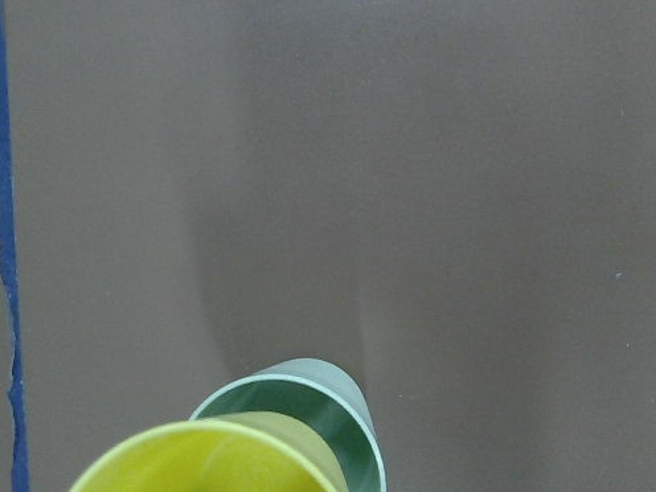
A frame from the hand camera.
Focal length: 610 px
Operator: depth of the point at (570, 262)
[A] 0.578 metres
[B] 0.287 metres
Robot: [B]
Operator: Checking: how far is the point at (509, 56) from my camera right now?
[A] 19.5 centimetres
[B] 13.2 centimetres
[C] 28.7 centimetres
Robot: [C]
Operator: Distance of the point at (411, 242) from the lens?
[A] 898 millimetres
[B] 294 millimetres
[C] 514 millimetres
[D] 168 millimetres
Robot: [B]
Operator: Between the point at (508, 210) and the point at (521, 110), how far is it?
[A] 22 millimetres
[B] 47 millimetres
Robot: [B]
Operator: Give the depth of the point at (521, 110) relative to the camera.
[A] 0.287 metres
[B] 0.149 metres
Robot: [A]
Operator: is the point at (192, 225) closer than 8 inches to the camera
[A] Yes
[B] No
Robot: [B]
